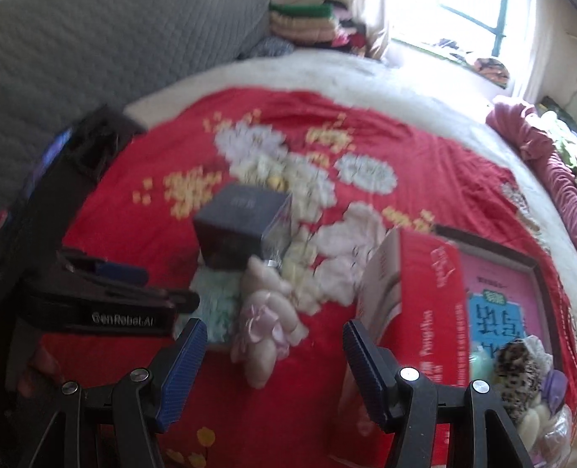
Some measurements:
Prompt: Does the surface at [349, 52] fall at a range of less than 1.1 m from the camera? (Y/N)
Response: N

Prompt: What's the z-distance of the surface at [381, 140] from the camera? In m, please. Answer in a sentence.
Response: The distance from the camera to the surface at [381, 140] is 0.499 m.

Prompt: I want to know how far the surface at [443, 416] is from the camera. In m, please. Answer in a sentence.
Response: The image puts the surface at [443, 416] at a depth of 0.058 m.

